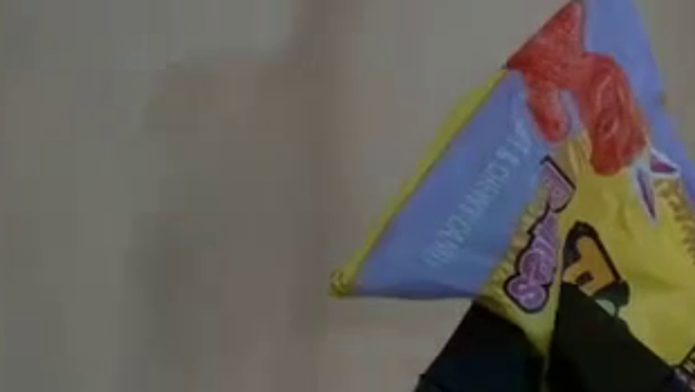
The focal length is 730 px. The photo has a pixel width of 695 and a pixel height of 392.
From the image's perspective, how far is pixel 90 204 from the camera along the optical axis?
0.22m

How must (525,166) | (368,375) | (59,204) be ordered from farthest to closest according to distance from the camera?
(59,204)
(368,375)
(525,166)

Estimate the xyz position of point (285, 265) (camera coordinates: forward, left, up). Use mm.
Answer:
(209, 16, -20)

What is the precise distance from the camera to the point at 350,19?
21.1 cm

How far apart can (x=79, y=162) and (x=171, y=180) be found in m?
0.03

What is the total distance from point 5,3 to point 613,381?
0.720 ft

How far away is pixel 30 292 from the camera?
0.731 feet

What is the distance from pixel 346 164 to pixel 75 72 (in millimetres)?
86

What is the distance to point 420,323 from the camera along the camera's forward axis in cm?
20.0

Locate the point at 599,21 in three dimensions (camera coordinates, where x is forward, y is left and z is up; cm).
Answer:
(10.4, -3.8, 2.6)

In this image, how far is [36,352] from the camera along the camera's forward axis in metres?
0.22

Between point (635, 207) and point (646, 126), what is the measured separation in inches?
0.50

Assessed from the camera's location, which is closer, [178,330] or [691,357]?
[691,357]

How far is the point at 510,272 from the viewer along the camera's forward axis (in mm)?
95

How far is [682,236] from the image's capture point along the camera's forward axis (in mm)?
106

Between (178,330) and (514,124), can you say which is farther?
(178,330)

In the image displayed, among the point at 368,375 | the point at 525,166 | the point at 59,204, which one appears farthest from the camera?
the point at 59,204

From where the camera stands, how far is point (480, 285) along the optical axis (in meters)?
0.09

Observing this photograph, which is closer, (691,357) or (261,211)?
(691,357)

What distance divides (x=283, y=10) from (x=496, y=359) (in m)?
0.16

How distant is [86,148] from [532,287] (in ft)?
0.54

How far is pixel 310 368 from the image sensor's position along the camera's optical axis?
0.20m

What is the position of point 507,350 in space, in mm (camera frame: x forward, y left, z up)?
(80, -18, -17)
